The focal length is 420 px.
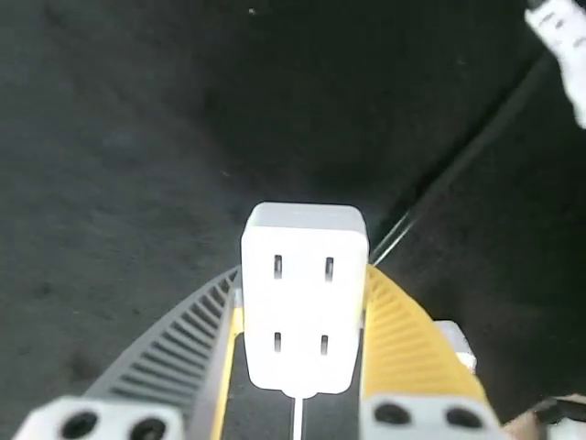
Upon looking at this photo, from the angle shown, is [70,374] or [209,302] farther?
[70,374]

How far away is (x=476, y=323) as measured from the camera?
0.166 m

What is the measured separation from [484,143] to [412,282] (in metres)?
0.056

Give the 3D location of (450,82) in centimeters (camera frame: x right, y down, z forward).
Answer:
(5.0, -3.9, 12.4)

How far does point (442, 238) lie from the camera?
0.486 feet

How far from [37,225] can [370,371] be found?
0.394 ft

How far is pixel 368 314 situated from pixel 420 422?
37 mm

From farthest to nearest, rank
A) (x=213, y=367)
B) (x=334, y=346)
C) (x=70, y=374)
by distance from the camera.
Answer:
(x=70, y=374) > (x=334, y=346) > (x=213, y=367)

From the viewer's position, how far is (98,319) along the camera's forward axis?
163 millimetres

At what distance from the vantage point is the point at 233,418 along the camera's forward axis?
18.9 centimetres

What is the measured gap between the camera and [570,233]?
14.8 cm

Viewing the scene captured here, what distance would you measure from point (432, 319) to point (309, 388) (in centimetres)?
6.7

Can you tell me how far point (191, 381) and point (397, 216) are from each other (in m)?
0.089

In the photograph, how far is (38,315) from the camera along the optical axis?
16.2 cm

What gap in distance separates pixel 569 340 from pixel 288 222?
0.142m

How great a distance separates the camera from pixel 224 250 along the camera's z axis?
0.490 ft

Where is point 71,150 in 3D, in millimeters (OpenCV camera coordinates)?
(-66, -20, 132)

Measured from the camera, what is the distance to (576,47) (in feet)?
0.372

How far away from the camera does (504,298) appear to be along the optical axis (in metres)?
0.160

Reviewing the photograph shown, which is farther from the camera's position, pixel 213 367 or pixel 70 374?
pixel 70 374

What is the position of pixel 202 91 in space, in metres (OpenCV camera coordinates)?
(-0.024, -0.036, 0.124)

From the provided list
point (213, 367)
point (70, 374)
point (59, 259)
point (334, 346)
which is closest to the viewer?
point (213, 367)

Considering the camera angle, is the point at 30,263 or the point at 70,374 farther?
the point at 70,374
